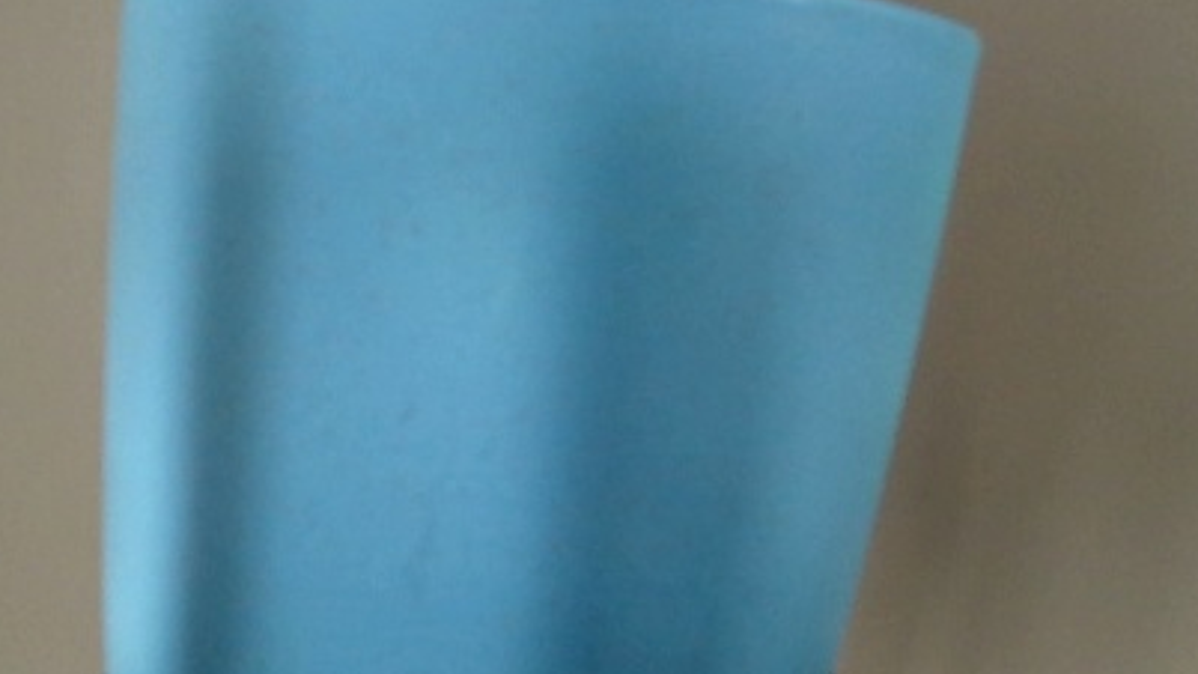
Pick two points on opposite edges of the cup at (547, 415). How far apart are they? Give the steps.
Real span: about 8.3 cm
Edges: (109, 392), (892, 434)
Span in pixels = sqrt((892 - 109)^2 + (434 - 392)^2) = 784 px
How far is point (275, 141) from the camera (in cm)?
10.1
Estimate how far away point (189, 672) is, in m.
0.112
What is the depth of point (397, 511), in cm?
10.5
